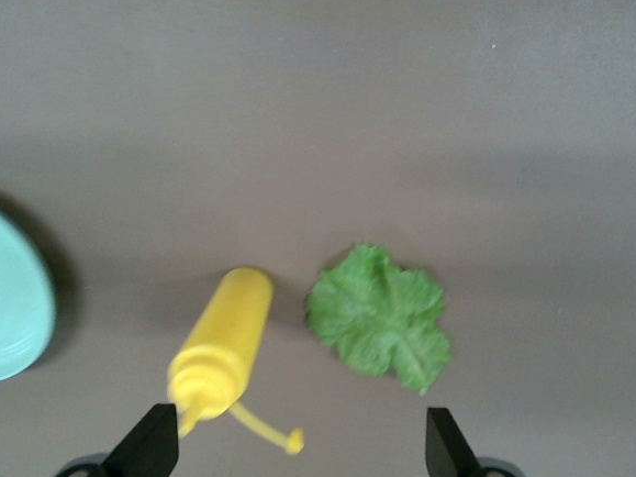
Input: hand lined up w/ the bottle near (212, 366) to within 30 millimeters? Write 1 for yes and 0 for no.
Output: 0
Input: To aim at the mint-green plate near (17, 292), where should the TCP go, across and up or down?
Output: Left 275 millimeters, then up 5 millimeters.
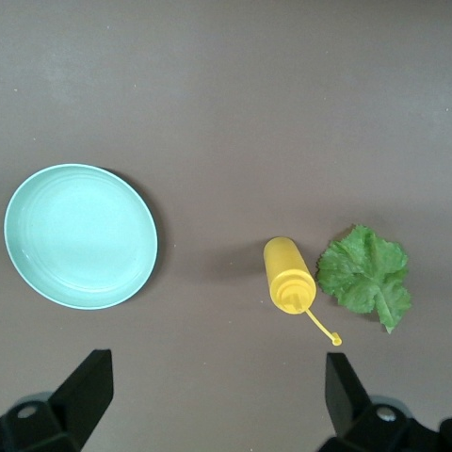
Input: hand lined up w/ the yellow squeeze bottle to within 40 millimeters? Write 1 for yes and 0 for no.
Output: 0
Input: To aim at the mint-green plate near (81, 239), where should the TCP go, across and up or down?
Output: Left 209 millimeters, then up 5 millimeters.
